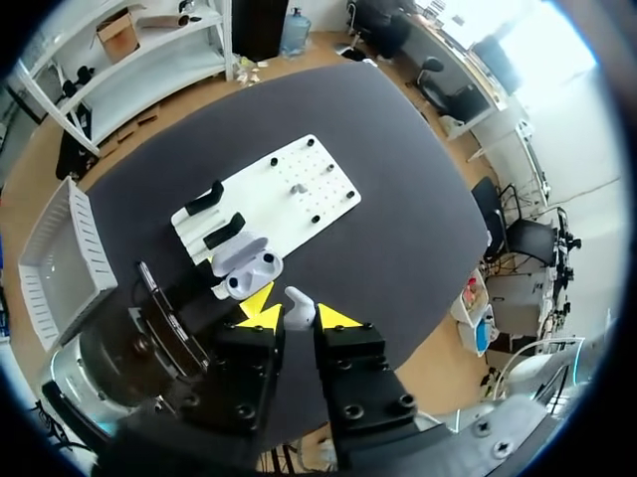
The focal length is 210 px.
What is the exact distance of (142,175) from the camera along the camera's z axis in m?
0.296

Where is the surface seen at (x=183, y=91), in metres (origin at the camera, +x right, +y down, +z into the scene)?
(-0.884, -1.016, 1.077)

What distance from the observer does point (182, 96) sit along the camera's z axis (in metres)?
1.071

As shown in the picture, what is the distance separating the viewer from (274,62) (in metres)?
1.262

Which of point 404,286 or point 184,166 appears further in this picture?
point 404,286

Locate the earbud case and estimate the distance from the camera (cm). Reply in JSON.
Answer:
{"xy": [248, 269], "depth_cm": 15.6}

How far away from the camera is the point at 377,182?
392mm

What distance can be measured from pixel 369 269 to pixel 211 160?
340mm

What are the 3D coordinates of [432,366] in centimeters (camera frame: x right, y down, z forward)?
(87.8, 93.5, 104.1)

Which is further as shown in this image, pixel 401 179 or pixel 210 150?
pixel 401 179

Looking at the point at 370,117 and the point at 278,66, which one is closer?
the point at 370,117

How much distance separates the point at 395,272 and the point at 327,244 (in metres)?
0.146

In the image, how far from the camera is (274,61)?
1.264 metres

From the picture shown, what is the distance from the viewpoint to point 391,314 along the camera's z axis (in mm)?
354

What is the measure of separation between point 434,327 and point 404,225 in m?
0.248

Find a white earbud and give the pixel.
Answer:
[298, 301]

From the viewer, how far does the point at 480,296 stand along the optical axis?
1.049m

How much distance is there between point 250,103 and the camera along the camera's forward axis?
0.363m

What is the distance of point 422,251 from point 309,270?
0.247m
